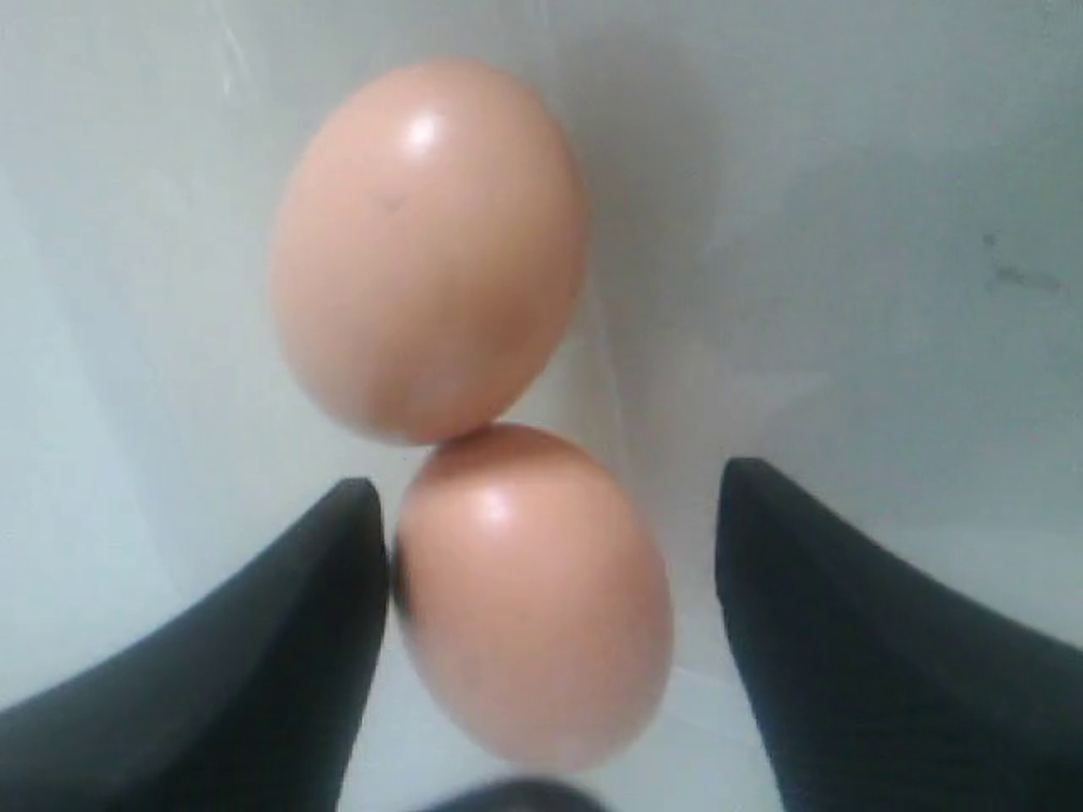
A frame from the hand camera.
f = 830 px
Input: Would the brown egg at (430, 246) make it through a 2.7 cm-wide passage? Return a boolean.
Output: False
